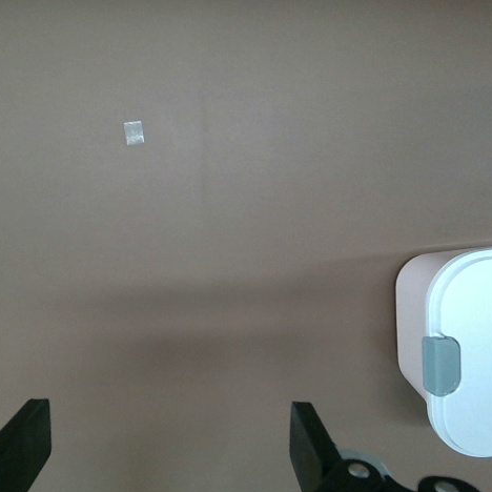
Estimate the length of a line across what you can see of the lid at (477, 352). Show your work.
Real size ≈ 24.3 cm
Edges: (477, 251), (477, 455)
Size in the image = 455 - 251 = 204 px
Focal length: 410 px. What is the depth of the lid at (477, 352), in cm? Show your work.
Depth = focal length × real size / size in the image = 410 × 24.3 / 204 = 48.8 cm
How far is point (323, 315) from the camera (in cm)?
59.2
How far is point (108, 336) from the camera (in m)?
0.60
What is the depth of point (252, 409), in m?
0.62
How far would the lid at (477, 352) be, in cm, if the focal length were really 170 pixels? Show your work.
Depth = focal length × real size / size in the image = 170 × 24.3 / 204 = 20.2 cm
